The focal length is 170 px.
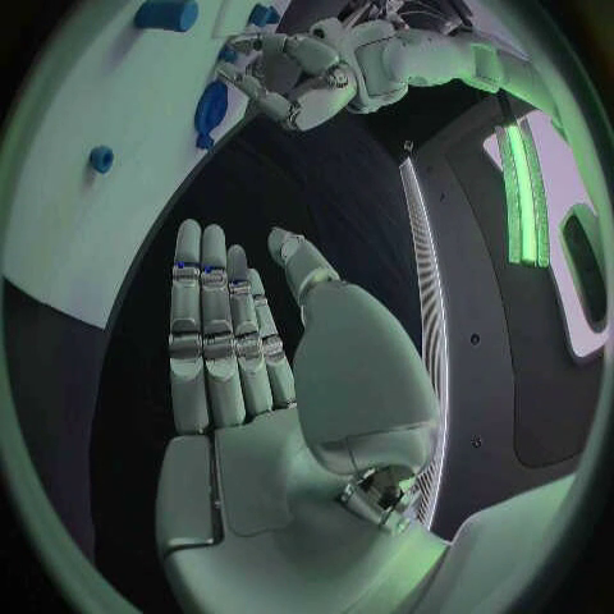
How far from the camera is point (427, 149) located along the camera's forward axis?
6.061 ft

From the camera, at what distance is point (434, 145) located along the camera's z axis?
5.654 feet

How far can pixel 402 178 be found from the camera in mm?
2262

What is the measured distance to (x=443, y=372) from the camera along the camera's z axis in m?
1.193

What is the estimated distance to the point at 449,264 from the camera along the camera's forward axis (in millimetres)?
1400

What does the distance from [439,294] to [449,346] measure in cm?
44.5

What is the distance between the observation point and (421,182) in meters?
1.951

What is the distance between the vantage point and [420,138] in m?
1.906

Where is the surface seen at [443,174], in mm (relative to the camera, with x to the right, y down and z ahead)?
(1874, -1405, 1572)

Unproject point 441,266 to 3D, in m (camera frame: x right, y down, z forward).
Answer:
(1.513, -0.345, 1.485)

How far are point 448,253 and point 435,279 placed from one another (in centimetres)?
28.3

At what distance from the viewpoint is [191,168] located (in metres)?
0.196

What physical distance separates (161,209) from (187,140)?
7.9 cm

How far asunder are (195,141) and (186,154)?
0.77 inches

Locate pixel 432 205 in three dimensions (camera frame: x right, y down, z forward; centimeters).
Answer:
(170.7, -105.9, 171.8)

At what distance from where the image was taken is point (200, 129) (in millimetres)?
152
